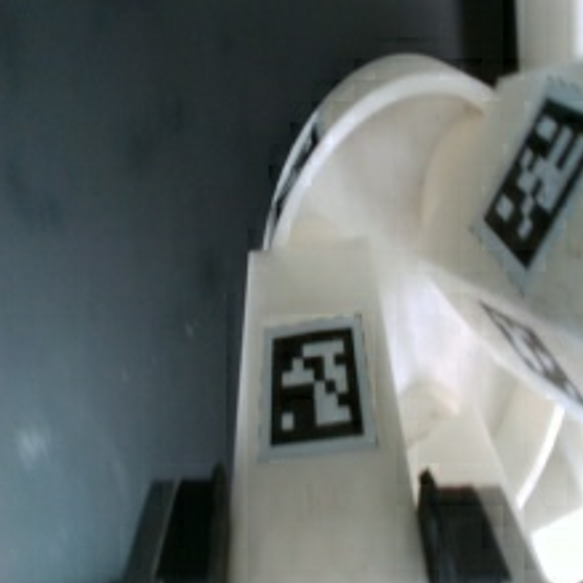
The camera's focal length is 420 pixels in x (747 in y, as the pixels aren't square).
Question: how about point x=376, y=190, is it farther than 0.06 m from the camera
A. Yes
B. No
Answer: A.

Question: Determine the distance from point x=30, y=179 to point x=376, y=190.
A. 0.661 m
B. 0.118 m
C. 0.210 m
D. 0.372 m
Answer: B.

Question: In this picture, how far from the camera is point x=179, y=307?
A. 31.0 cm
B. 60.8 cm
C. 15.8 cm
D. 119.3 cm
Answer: C.

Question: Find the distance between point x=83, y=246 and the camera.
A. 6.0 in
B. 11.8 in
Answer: A.

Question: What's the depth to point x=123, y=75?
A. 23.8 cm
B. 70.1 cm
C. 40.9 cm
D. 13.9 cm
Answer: D.

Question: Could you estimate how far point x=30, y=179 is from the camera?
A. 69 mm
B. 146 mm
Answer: B.

